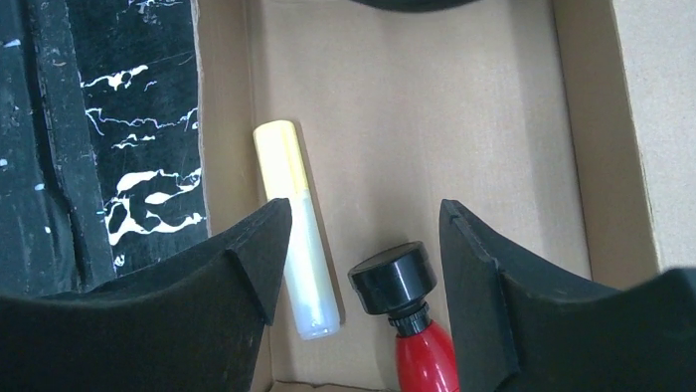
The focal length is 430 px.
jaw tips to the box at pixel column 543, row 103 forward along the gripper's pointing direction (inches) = 3.7
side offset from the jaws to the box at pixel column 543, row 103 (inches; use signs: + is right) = +3.8
